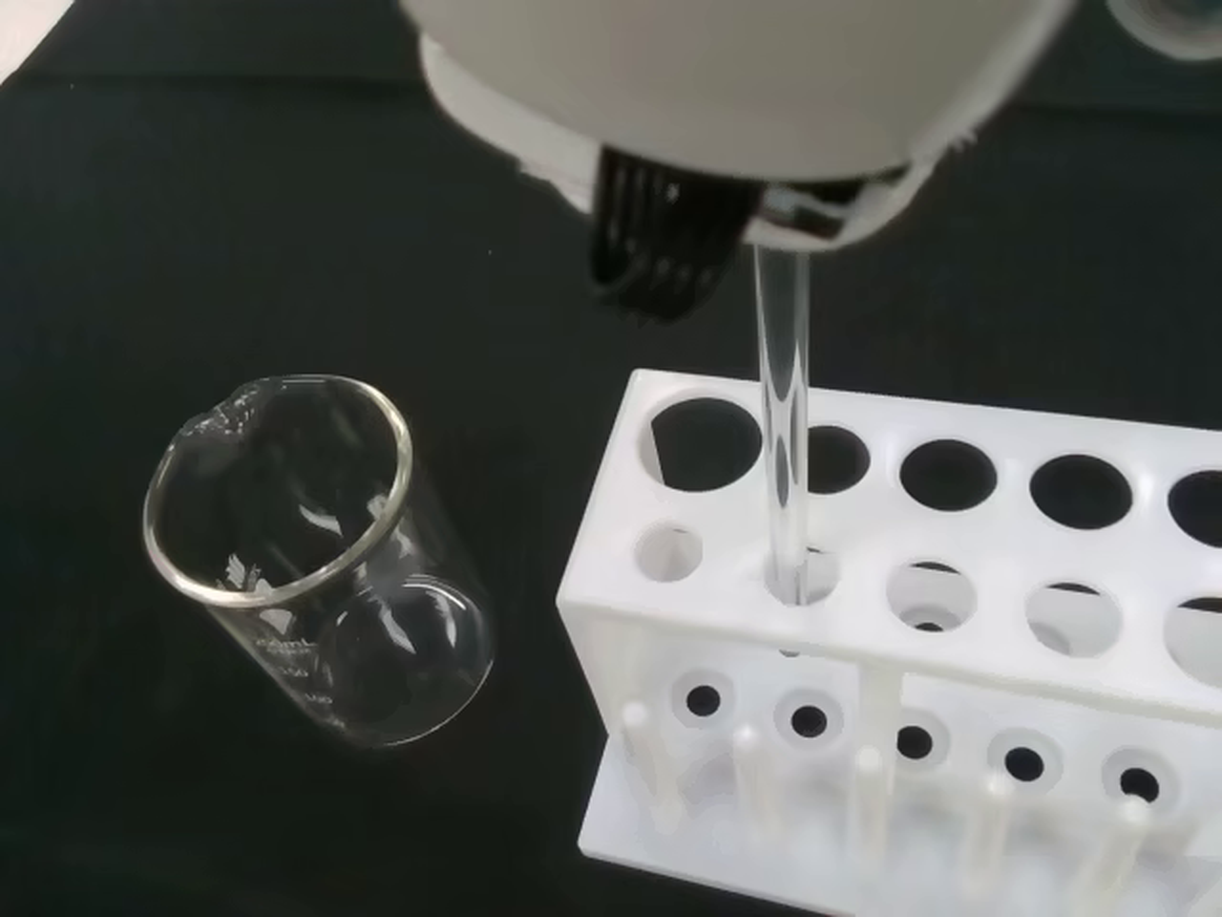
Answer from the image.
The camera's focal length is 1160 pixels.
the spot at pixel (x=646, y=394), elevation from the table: 8.9 centimetres
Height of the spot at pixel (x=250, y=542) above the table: 6.1 centimetres
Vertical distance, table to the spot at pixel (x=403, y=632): 5.4 centimetres
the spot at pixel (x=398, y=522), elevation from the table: 9.3 centimetres
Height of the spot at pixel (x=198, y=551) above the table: 8.0 centimetres
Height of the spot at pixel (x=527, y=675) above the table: 0.0 centimetres
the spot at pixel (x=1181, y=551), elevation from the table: 8.9 centimetres
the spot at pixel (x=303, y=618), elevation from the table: 8.5 centimetres
